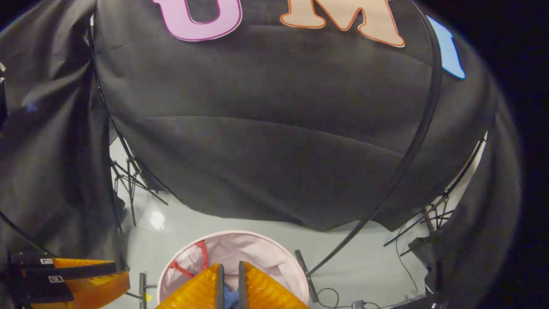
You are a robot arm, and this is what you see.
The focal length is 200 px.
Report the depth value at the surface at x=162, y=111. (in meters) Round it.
It's 0.62 meters away.

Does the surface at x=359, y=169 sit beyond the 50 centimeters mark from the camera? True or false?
true

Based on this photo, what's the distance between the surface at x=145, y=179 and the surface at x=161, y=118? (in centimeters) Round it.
About 53 centimeters, straight-line.

